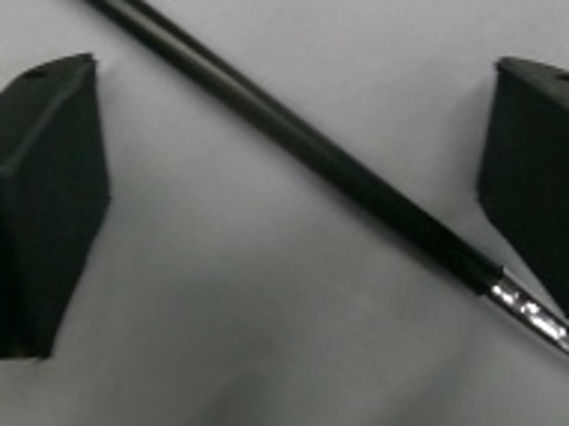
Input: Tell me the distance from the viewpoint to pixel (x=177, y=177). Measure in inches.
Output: About 4.1 in.
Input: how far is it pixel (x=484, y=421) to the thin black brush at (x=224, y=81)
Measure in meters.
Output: roughly 0.071 m
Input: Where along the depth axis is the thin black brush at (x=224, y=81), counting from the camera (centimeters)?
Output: Looks like 10.1 cm.
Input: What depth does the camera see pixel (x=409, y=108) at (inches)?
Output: 4.1 in, roughly.
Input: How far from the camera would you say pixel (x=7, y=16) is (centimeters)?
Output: Close to 9.9 cm.
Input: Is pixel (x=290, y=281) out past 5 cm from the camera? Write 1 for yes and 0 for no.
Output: 1
